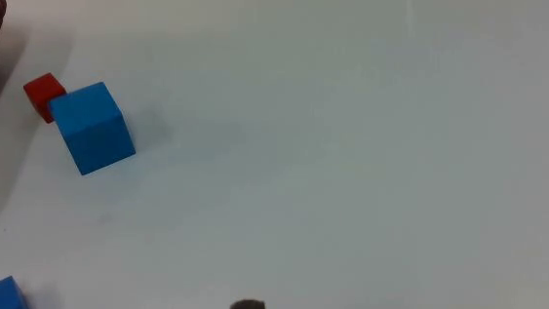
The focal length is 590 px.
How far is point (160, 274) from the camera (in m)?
0.447
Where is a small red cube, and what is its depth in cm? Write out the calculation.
Position in the image: (42, 90)
Endpoints: (34, 106), (61, 85)
Size in the image = √((61 - 34)² + (106 - 85)²) = 34 px
Real size ≈ 3.0 cm
Depth = focal length · real size / size in the image = 590 · 3.0 / 34 = 52.1 cm
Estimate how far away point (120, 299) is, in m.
0.434
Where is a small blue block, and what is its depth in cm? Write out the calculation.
Position in the image: (88, 115)
Endpoints: (75, 91), (110, 164)
Size in the image = √((110 - 75)² + (164 - 91)²) = 81 px
Real size ≈ 6.7 cm
Depth = focal length · real size / size in the image = 590 · 6.7 / 81 = 48.8 cm
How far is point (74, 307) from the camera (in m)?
0.431
